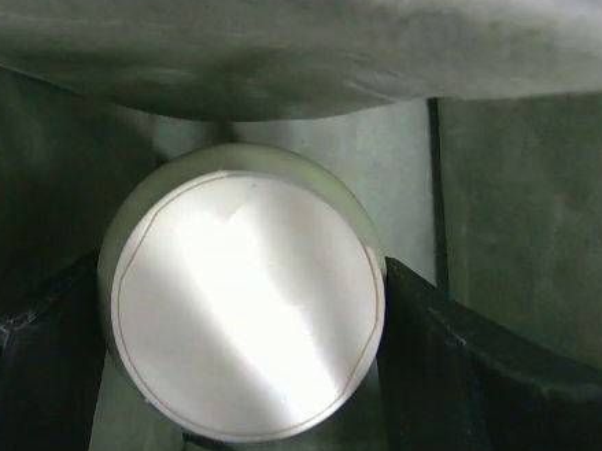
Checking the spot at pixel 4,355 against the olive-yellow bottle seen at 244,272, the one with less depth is the spot at pixel 4,355.
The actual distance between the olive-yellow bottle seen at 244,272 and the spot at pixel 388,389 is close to 0.045 m.
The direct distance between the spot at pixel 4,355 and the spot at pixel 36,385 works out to 0.014 m.
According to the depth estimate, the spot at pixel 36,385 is 0.089 m from the camera.
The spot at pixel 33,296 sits 0.104 m from the camera.
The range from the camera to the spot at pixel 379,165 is 0.329 m.
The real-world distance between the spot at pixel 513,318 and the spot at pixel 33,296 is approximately 0.236 m.
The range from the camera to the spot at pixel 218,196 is 0.109 m.
